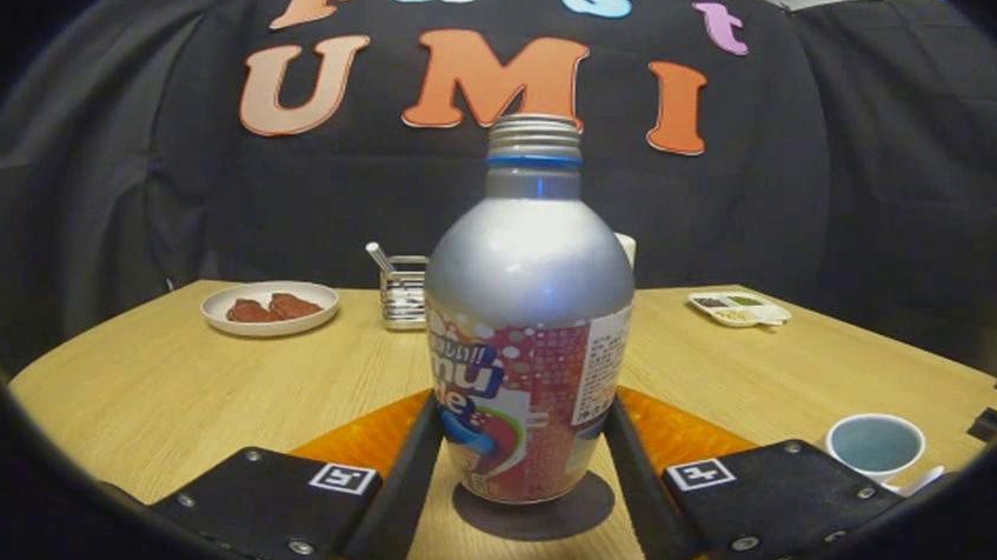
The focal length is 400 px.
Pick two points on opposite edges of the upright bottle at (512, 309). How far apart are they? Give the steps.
Actual size ≈ 5.5 cm
Opposite edges: (426, 309), (631, 309)
Size in the image = 631 − 426 = 205 px
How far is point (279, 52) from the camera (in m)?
0.549
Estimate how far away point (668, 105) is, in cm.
71.7
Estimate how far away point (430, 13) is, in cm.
57.4
